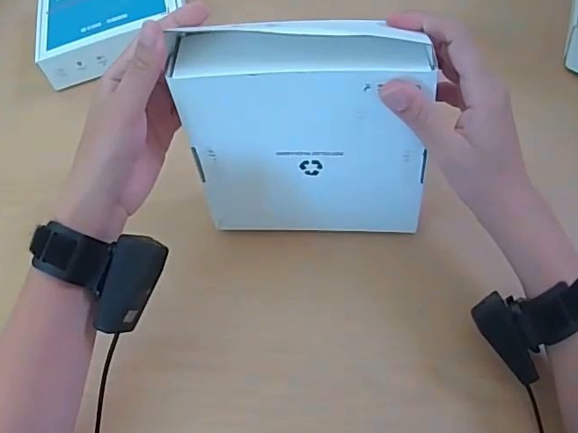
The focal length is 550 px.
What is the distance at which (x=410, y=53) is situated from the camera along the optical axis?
334mm

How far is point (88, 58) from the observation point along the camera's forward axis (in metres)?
0.56

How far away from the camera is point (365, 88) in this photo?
346 mm

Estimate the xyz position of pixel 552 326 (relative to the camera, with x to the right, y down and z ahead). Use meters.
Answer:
(0.194, 0.066, 0.352)

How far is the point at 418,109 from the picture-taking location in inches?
13.31

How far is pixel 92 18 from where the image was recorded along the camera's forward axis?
0.57m

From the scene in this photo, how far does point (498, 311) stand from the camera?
1.273 ft

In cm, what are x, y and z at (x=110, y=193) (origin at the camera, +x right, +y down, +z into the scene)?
(-12.1, -1.7, 35.9)

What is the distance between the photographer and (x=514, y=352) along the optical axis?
383 millimetres

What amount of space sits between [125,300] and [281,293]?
0.14 metres

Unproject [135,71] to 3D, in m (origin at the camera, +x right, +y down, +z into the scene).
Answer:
(-0.093, -0.095, 0.333)

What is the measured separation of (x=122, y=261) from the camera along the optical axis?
1.148 ft

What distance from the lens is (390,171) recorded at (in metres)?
0.41
